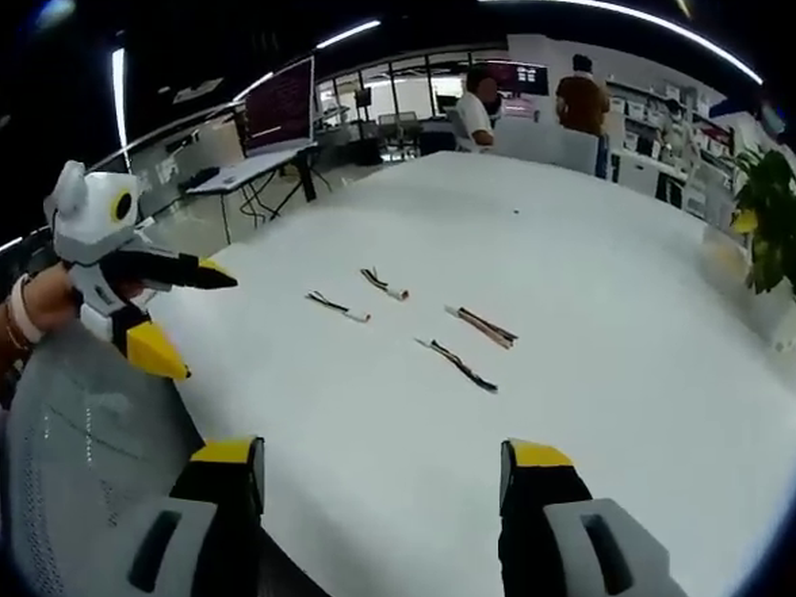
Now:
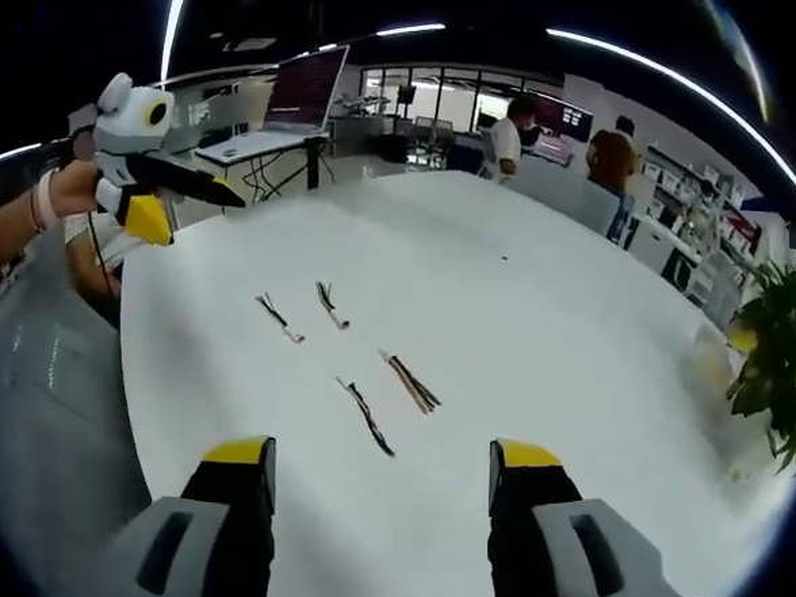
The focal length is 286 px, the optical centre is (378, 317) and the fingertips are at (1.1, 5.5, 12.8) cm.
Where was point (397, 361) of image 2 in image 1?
[465, 312]
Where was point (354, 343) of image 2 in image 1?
[419, 308]
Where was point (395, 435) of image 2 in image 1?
[490, 372]
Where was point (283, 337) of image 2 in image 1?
[348, 321]
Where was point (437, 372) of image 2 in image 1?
[505, 313]
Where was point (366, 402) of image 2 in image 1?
[453, 353]
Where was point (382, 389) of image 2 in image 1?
[461, 338]
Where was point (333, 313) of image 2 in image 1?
[388, 289]
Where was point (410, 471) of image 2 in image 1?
[515, 399]
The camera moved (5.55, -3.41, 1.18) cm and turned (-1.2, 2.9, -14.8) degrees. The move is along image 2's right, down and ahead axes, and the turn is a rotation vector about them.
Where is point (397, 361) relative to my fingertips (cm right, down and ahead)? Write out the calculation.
Match in image 1: (465, 312)
Lens distortion: small
With the camera's turn undone = (465, 312) rotated by (1.2, -2.9, 14.8) degrees = (449, 326)
Parallax in x = 449 - 397 = 52 px
Pixels from centre = 449 - 378 = 71 px
Depth = (focal length * move right - pixels from centre * move ahead) / parallax = (286 * 5.55 - 71 * 1.18) / 52 = (1587.3 - 83.78) / 52 = 1503.52 / 52 = 28.9 cm
Right of the camera = (x - centre x) * depth / focal length = (397 - 378) * 28.9 / 286 = 1.9 cm
Down from the camera = (y - centre y) * depth / focal length = (361 - 317) * 28.9 / 286 = 4.4 cm
From the fingertips = (right, down, depth) - fingertips = (1.9, 4.4, 28.9) - (1.1, 5.5, 12.8) = (0.8, -1.1, 16.1) cm
Between the fingers? no
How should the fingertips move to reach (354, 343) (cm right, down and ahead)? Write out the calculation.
Match in image 1: (419, 308)
Lens distortion: small
With the camera's turn undone = (419, 308) rotated by (1.2, -2.9, 14.8) degrees = (406, 311)
Parallax in x = 406 - 354 = 52 px
Pixels from centre = 406 - 378 = 28 px
Depth = (focal length * move right - pixels from centre * move ahead) / parallax = (286 * 5.55 - 28 * 1.18) / 52 = (1587.3 - 33.04) / 52 = 1554.26 / 52 = 29.9 cm
Right of the camera = (x - centre x) * depth / focal length = (354 - 378) * 29.9 / 286 = -2.5 cm
Down from the camera = (y - centre y) * depth / focal length = (343 - 317) * 29.9 / 286 = 2.7 cm
From the fingertips = (right, down, depth) - fingertips = (-2.5, 2.7, 29.9) - (1.1, 5.5, 12.8) = (-3.6, -2.8, 17.1) cm
Between the fingers? no
